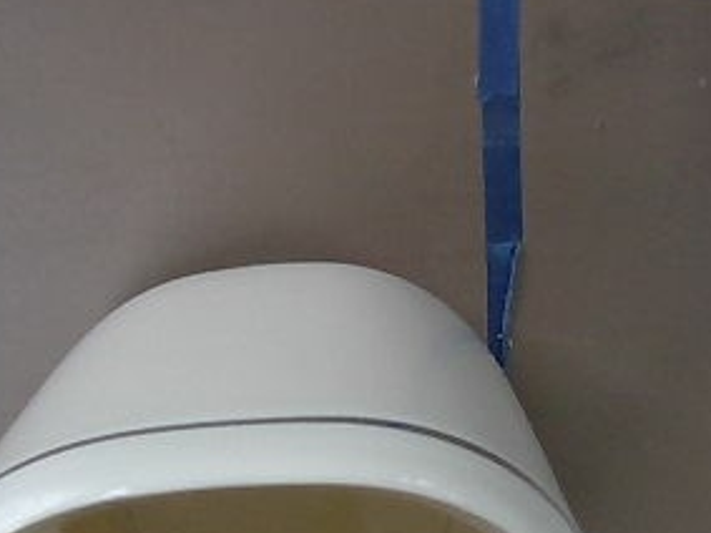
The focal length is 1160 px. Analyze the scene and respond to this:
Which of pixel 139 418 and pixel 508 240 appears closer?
pixel 139 418

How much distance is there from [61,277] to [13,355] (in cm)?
2.7

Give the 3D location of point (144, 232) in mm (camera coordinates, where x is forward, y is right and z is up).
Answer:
(309, -56, 9)

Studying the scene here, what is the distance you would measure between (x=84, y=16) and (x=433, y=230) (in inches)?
4.08

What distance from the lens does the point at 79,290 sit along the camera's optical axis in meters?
0.31

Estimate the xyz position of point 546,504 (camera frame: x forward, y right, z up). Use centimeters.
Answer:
(19.2, 3.2, -4.0)

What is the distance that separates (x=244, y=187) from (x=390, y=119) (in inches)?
1.65

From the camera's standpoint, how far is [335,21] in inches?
11.55

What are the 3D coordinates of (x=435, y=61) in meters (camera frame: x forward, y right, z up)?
(0.297, 0.020, 0.052)

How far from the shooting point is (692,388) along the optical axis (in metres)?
0.32

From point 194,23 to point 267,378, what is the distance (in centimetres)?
11.8

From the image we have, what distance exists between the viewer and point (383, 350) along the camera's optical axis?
0.23 metres

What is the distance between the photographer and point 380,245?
0.31 metres

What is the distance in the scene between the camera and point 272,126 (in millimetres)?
301

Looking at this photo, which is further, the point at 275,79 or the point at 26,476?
the point at 275,79

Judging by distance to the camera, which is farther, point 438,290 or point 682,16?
point 438,290

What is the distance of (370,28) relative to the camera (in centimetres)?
29.4

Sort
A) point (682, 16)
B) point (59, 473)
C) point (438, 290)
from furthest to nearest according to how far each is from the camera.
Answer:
point (438, 290) > point (682, 16) > point (59, 473)

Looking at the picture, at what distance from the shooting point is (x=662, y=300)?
0.32 metres

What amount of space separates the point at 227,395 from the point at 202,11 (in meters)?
0.13

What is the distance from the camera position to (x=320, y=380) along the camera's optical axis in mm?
208

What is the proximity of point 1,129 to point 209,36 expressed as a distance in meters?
0.06

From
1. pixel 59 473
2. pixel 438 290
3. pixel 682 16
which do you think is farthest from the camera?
pixel 438 290
